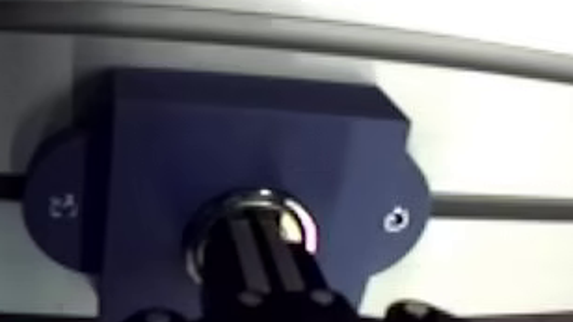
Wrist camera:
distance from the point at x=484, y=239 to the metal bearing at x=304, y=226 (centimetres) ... 8.6
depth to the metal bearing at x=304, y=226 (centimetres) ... 18.2
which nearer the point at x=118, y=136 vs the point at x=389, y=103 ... point at x=118, y=136
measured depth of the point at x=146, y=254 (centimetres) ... 17.9
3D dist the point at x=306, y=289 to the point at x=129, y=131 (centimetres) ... 5.5
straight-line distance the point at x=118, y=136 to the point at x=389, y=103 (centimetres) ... 7.3
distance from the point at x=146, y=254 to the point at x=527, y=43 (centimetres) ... 12.7
